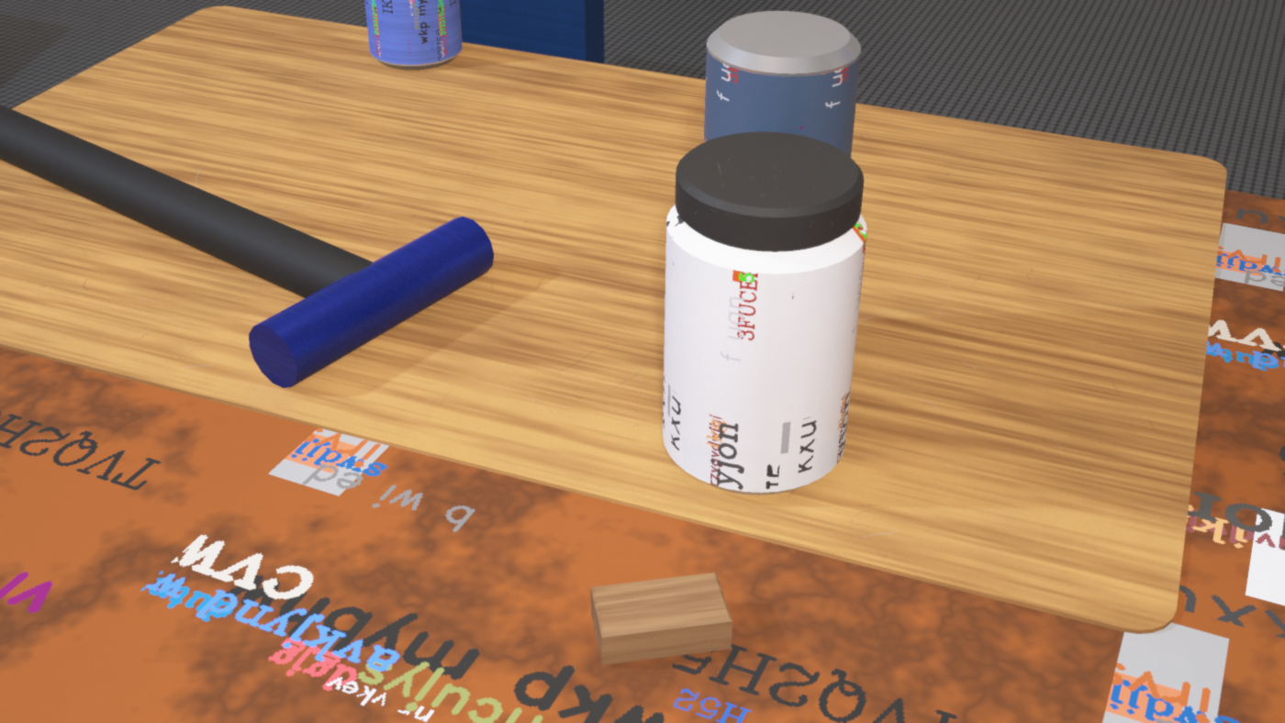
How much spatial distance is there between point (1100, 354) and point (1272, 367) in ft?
0.221

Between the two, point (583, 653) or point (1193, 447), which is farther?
point (1193, 447)

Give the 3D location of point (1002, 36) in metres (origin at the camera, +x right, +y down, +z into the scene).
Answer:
(0.682, -0.616, 2.719)

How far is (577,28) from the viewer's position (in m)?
2.008

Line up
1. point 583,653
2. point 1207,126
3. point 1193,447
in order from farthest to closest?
1. point 1207,126
2. point 1193,447
3. point 583,653

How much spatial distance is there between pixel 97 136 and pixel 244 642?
1.301 ft

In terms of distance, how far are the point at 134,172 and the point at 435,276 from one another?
16.5cm

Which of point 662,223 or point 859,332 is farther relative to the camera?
point 662,223

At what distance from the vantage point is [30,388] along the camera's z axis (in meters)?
0.550

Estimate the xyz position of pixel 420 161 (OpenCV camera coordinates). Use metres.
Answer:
(-0.111, -0.100, 0.717)

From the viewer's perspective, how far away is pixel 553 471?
0.506 meters

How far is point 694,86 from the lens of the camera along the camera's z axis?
799 mm

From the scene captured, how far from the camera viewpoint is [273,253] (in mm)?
594

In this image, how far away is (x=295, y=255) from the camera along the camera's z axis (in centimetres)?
58.8

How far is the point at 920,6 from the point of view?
112.30 inches

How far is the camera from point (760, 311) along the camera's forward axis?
44.8 cm

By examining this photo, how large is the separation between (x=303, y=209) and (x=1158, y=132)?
6.507 feet
